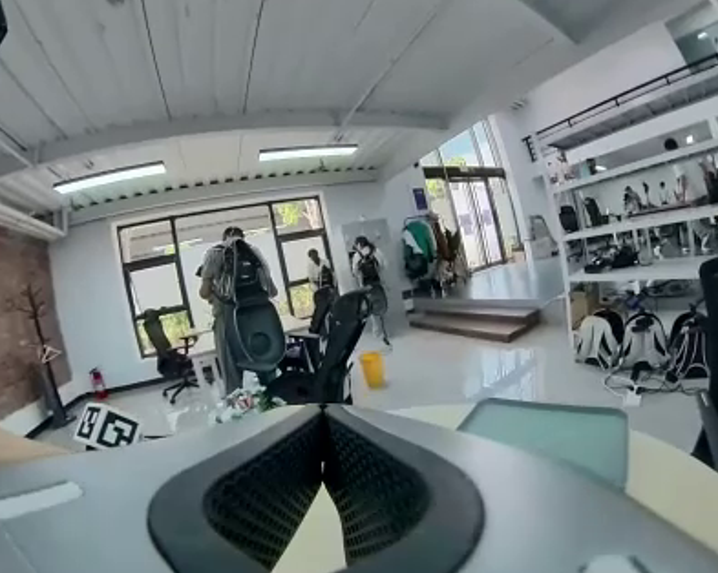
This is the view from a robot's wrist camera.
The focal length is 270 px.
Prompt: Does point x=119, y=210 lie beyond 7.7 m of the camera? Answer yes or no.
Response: no

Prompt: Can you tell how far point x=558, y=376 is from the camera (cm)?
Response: 191.0 cm

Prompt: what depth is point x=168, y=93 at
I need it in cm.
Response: 160.8 cm

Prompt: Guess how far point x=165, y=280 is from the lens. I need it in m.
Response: 3.735 m

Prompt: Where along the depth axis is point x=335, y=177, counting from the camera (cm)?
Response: 461.5 cm

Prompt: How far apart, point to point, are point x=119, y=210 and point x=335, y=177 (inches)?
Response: 141.3 in

